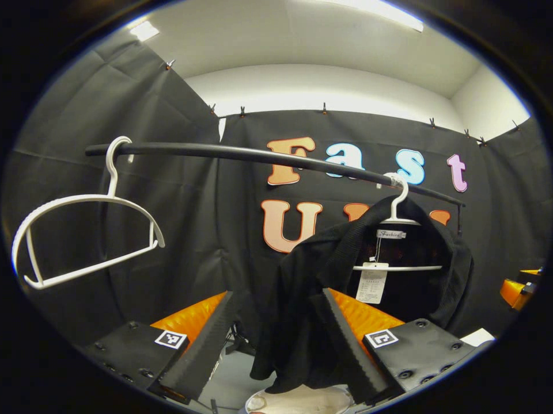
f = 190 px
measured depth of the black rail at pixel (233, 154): 231 mm.
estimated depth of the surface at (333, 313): 95 mm.
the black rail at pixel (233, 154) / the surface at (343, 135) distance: 1071 mm.
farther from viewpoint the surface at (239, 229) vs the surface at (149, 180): The surface at (239, 229).
